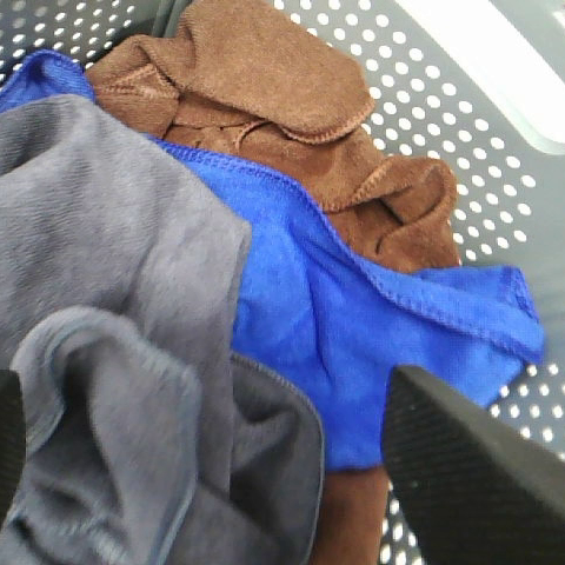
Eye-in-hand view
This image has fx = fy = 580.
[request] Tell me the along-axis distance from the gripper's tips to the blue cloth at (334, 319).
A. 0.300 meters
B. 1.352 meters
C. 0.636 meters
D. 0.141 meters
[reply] D.
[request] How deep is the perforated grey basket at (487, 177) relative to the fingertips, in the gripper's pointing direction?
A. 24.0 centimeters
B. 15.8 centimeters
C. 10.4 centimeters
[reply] B.
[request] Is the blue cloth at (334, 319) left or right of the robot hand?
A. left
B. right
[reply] B.
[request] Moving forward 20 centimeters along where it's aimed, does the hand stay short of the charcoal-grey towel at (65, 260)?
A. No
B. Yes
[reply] A.
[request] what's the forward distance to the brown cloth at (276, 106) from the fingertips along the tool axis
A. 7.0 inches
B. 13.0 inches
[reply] A.
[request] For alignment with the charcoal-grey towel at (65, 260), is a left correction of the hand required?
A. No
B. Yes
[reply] B.
